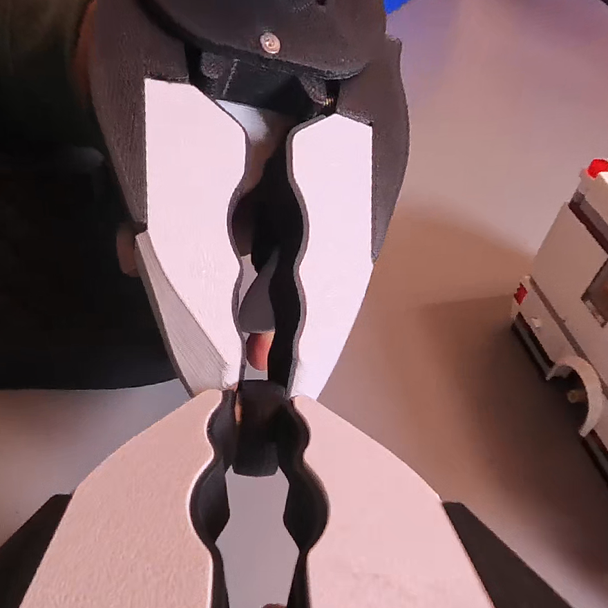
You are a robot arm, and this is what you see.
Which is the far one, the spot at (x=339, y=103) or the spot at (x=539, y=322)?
spot at (x=539, y=322)

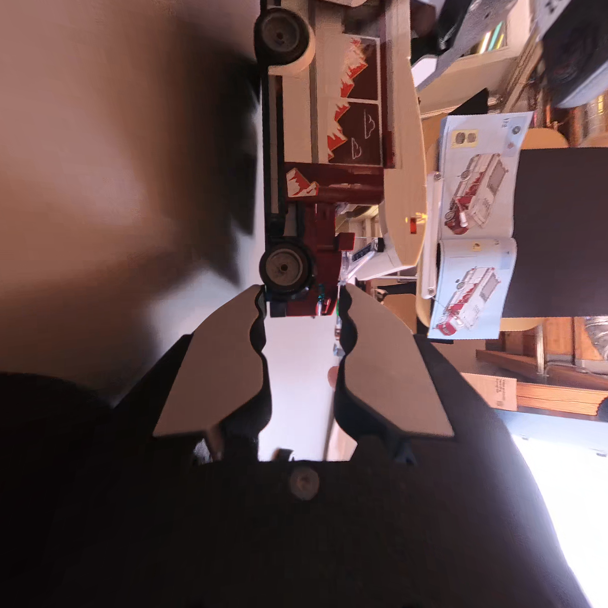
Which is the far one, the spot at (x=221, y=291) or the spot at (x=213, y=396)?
spot at (x=221, y=291)

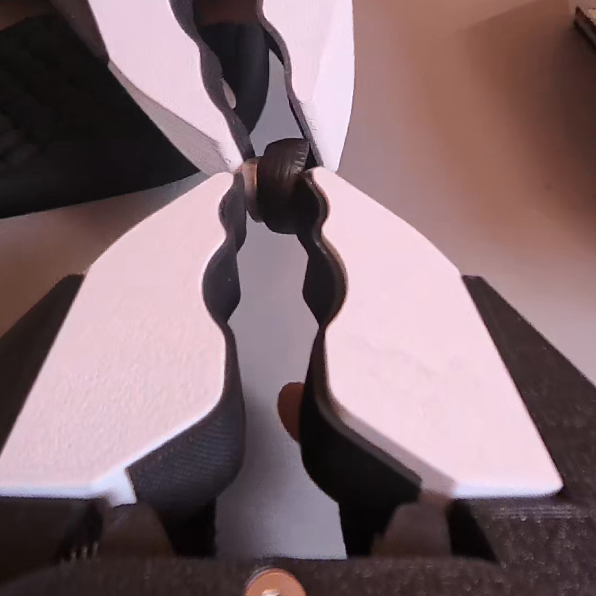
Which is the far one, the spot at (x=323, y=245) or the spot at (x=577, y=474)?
spot at (x=323, y=245)

